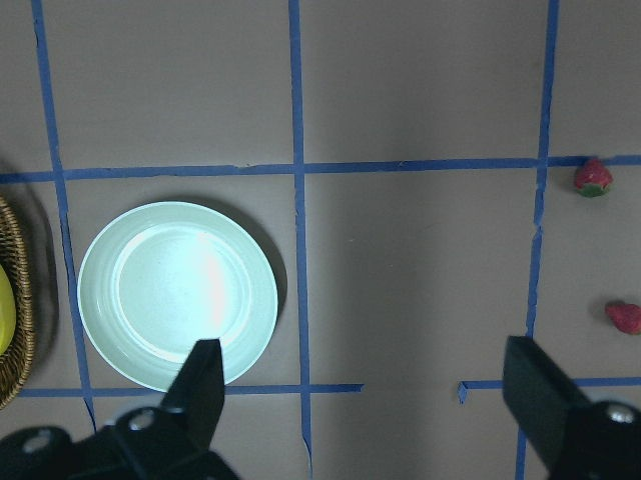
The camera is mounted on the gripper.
Prompt: What's the camera's distance to point (95,115)?
Response: around 0.448 m

Prompt: Say the depth of point (369,440).
Response: around 0.519 m

Prompt: depth of point (386,138)
Response: around 0.452 m

Prompt: Camera distance of point (457,124)?
Response: around 0.450 m

Prompt: I'd like the distance from the camera to point (505,152).
Response: around 0.455 m

Prompt: Between point (386,138) and point (624,366), how far is it?
Response: around 0.356 m

Prompt: Estimate depth: point (148,346).
Response: around 0.490 m

